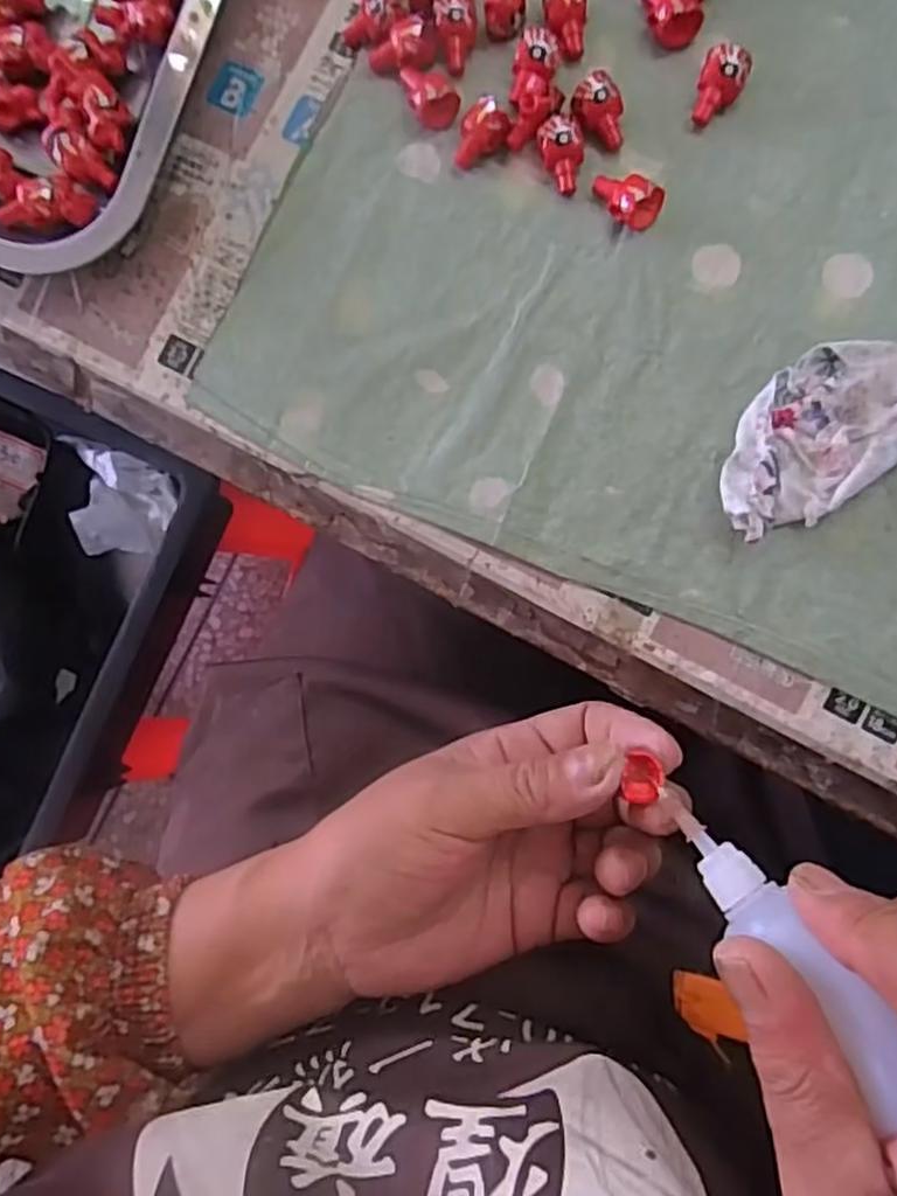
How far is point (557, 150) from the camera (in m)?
0.293
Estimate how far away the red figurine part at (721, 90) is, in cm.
29.6
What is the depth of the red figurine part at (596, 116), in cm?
30.0
